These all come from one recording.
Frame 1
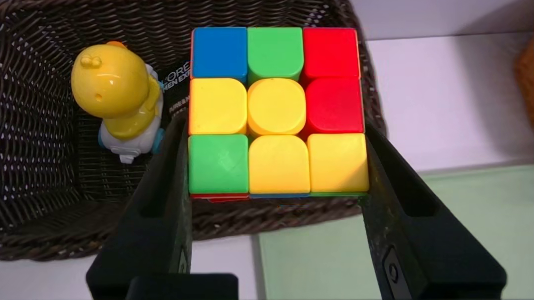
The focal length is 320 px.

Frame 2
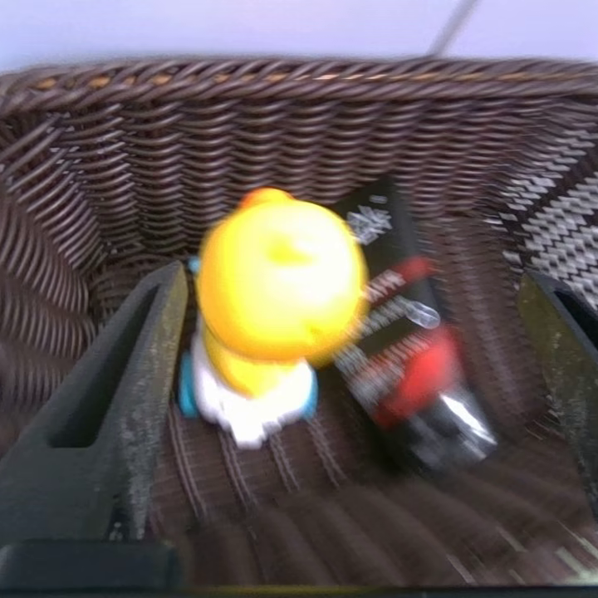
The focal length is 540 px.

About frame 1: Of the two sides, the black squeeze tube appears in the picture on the left.
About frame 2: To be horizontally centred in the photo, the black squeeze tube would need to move left.
